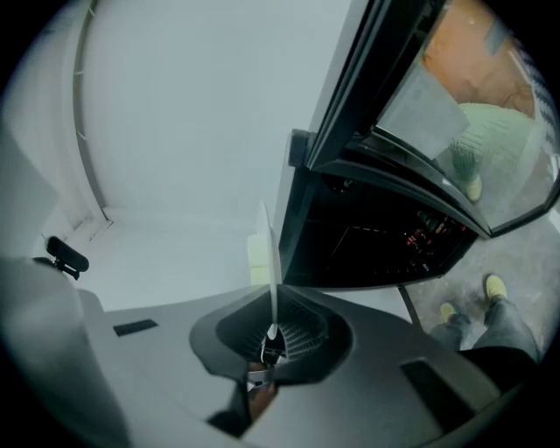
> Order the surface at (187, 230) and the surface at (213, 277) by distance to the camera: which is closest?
surface at (213, 277)
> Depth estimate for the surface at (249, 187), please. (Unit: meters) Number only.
0.708
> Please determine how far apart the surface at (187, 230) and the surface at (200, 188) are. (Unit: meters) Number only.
0.394
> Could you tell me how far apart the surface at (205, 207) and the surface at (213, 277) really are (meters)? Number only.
0.443
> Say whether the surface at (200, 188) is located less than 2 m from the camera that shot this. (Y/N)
Y
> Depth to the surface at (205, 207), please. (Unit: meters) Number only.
0.790
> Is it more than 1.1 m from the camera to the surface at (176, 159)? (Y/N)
N
